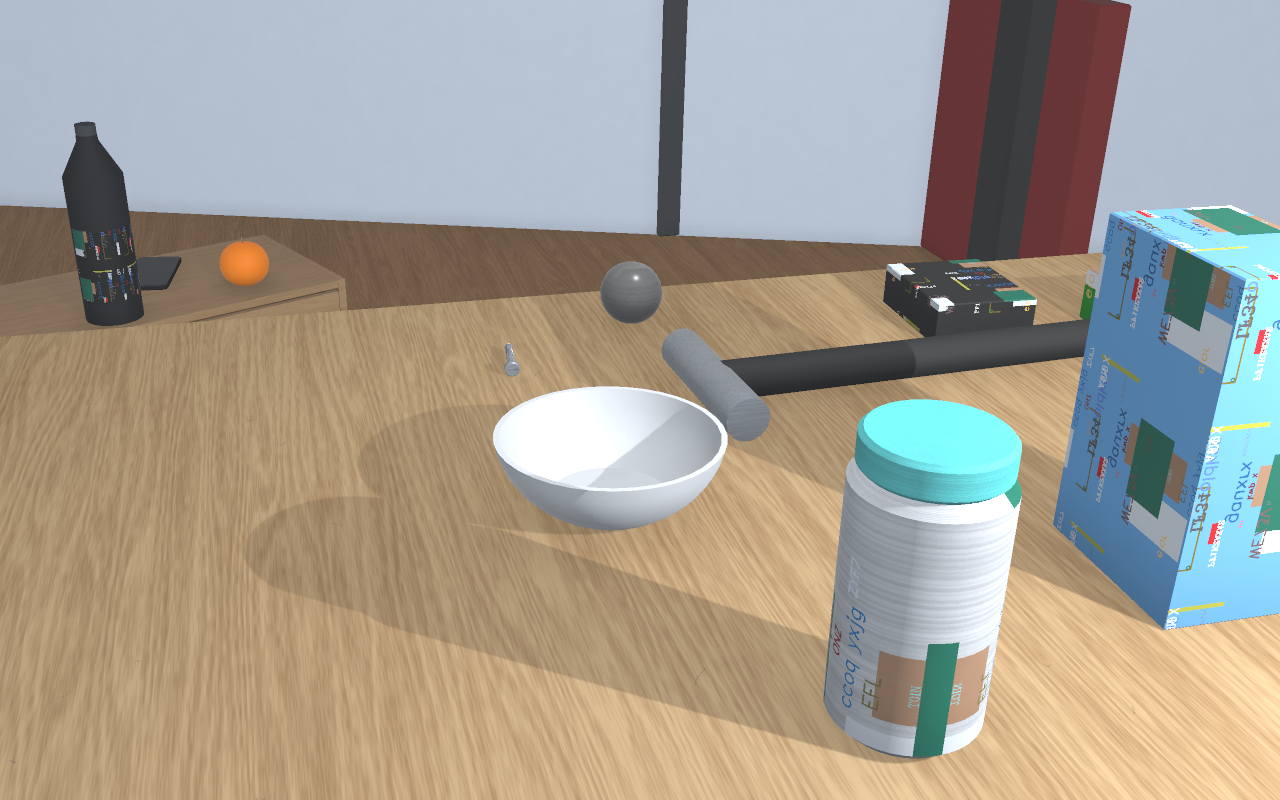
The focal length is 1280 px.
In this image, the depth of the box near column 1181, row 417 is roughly 54.2 cm.
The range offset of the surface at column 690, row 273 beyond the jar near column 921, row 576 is 336.2 cm.
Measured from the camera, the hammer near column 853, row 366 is 78.3 cm away.
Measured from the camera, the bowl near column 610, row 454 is 68.9 cm away.
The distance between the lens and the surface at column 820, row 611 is 57.4 cm.
